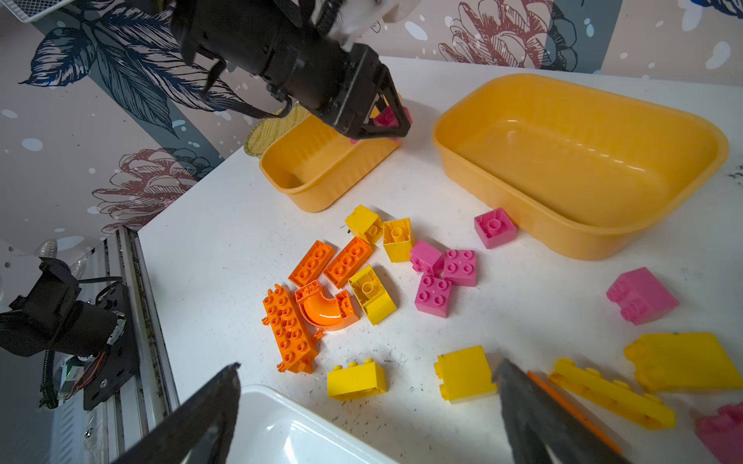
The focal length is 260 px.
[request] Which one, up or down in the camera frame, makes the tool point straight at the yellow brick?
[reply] Down.
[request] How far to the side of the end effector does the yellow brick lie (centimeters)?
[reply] Right: 7.8 centimeters.
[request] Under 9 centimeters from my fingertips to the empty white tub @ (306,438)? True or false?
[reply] False.
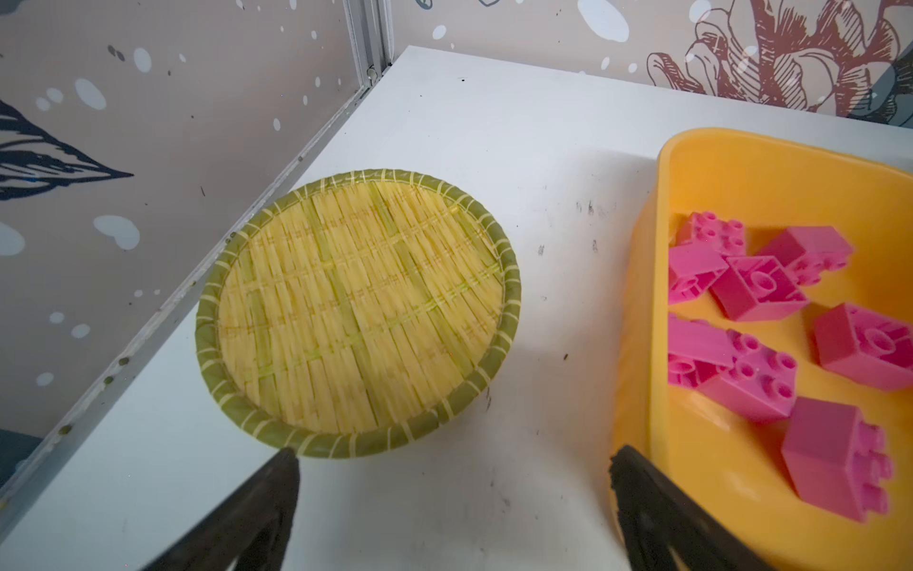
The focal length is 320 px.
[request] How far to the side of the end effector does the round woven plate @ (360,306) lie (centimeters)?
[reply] Left: 5.4 centimeters.
